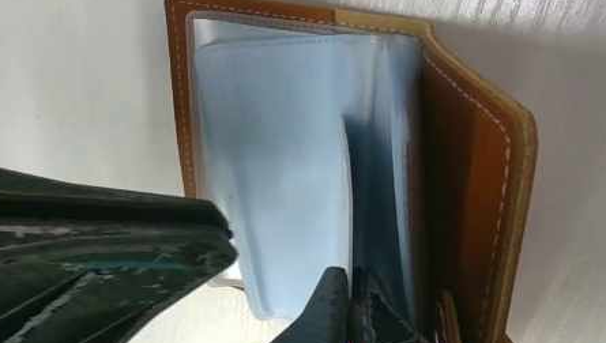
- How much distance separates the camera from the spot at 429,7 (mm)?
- ~145 mm
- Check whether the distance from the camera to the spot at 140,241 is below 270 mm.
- yes
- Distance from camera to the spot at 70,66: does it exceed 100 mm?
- yes
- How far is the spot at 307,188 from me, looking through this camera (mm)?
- ~180 mm
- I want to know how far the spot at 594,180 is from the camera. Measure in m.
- ~0.131 m
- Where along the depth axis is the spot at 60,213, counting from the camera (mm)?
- ~150 mm
